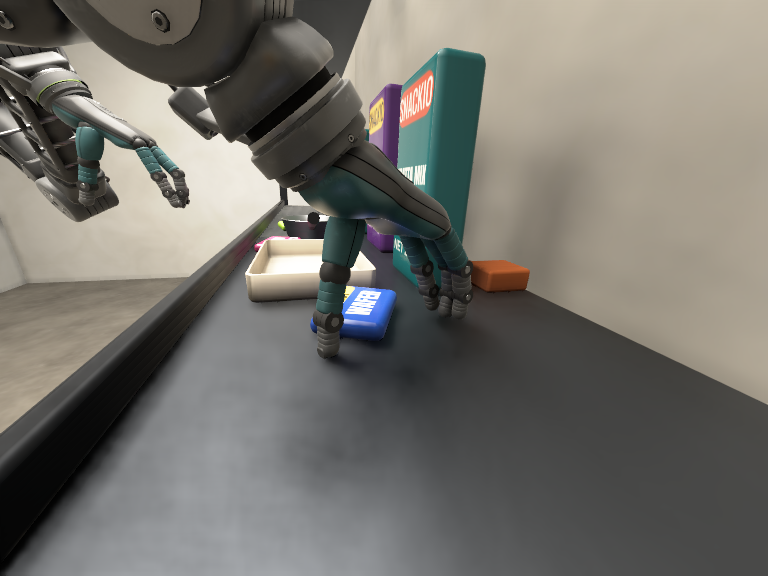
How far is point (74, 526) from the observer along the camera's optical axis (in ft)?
0.343

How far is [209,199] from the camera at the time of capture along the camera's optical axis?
2797mm

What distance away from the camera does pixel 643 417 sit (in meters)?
0.167

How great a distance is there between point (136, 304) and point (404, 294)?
2814mm

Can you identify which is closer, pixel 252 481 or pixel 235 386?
pixel 252 481

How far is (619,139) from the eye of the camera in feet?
1.046

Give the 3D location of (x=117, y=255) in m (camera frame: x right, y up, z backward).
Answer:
(-2.589, 0.316, -2.751)

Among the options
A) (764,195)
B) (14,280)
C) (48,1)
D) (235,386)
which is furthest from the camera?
(14,280)

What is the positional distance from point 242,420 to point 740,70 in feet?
1.471

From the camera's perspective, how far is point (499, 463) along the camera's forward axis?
0.135 m

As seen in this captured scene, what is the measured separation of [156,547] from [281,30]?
19.4cm

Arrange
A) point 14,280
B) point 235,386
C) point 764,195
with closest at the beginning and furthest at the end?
1. point 235,386
2. point 764,195
3. point 14,280

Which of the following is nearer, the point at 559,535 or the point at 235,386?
the point at 559,535

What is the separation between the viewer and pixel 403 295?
341 mm

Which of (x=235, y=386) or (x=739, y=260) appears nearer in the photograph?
(x=235, y=386)

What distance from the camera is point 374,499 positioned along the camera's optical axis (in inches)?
4.63

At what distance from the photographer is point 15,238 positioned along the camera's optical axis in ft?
8.232

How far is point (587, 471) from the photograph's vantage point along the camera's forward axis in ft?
0.437

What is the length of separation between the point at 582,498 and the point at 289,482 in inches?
4.97

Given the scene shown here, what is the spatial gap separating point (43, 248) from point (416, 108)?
3876 millimetres

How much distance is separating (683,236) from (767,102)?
107 millimetres

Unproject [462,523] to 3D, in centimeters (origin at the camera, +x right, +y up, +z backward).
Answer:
(3.1, -9.2, -11.0)

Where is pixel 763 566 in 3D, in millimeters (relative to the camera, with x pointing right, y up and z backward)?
(135, -99, -101)
